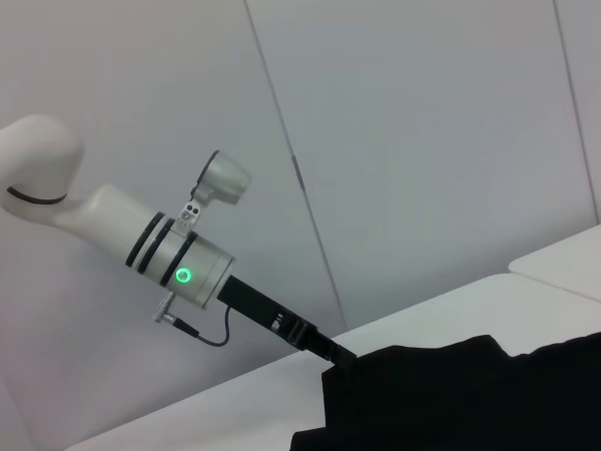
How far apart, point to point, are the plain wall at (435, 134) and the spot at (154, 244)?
~17.8 inches
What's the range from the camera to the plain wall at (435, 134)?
~31.6 inches
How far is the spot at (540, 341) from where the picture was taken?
~23.2 inches
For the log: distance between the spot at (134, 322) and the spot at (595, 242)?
~23.3 inches
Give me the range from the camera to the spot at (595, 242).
~30.9 inches
